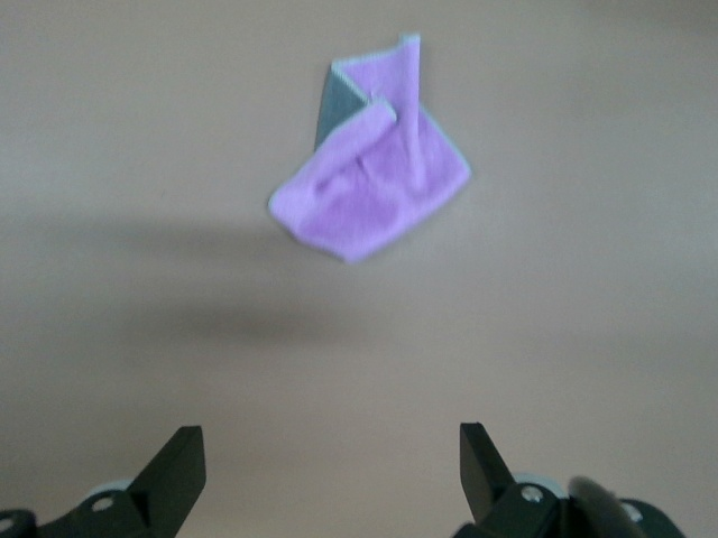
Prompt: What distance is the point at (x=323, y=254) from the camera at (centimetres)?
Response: 44.2

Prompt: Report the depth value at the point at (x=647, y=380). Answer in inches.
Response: 19.5

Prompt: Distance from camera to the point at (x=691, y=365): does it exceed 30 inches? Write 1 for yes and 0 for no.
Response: 0

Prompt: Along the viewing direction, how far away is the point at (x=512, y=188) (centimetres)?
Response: 45.6

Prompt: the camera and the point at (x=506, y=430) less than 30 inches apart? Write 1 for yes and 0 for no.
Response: 1

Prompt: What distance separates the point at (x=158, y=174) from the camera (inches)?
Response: 16.3

